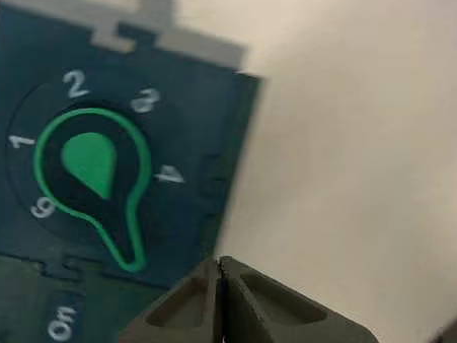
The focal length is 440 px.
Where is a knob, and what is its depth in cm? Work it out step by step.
Location: (91, 166)
Edge pixels: (76, 217), (146, 141)
Size in pixels = sqrt((146 - 76)**2 + (217 - 141)**2) = 103 px
Actual size ~ 3.9 cm
Depth = focal length * actual size / size in pixels = 440 * 3.9 / 103 = 16.7 cm
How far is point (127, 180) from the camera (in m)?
0.167
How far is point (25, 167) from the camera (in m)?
0.182
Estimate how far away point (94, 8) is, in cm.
17.2
